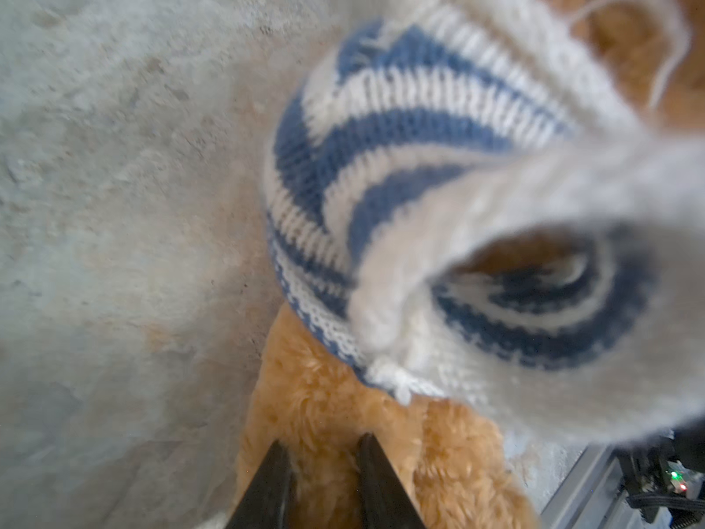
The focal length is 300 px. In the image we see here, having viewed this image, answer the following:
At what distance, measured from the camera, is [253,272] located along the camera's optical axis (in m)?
0.13

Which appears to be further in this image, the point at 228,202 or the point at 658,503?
the point at 658,503

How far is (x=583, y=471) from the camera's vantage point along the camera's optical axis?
0.26 m

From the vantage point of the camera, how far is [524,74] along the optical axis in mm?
54

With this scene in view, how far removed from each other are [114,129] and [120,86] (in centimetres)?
1.7

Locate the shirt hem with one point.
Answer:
[327,334]

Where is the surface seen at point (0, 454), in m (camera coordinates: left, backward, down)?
(0.107, -0.075, 0.053)

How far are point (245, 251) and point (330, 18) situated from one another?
0.456 feet

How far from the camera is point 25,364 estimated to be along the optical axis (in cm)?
8.2

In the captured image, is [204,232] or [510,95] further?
[204,232]

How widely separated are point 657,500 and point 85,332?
1.491 feet

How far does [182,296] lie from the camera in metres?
0.11

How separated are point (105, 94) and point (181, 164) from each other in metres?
0.03

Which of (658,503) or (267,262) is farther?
(658,503)

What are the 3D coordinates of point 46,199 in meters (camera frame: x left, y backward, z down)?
(0.105, -0.091, -0.021)

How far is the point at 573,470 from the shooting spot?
25.2 centimetres

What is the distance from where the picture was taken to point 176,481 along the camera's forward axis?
0.10 m

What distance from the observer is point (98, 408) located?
0.09 meters
